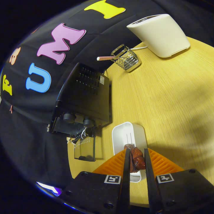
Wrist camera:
Q1. Report the depth value at the point at (169, 88). Use millimetres. Reply in plain English.
A1. From the lens, the point at (169, 88) is about 189 millimeters away.

Q2. Report the depth value at the white rectangular dish @ (128, 135). Use millimetres. Reply in plain English.
A2. From the lens, the white rectangular dish @ (128, 135) is about 228 millimeters away.

Q3. Report the depth value at the round wooden table @ (194, 104). Use millimetres. Reply in plain English.
A3. From the lens, the round wooden table @ (194, 104) is about 128 millimeters away.

Q4. Report the depth value at the black toaster oven @ (81, 98). Use millimetres. Reply in plain English.
A4. From the lens, the black toaster oven @ (81, 98) is about 286 millimeters away.

Q5. Report the depth value at the point at (65, 114). Use millimetres. Reply in plain English.
A5. From the lens, the point at (65, 114) is about 254 millimeters away.

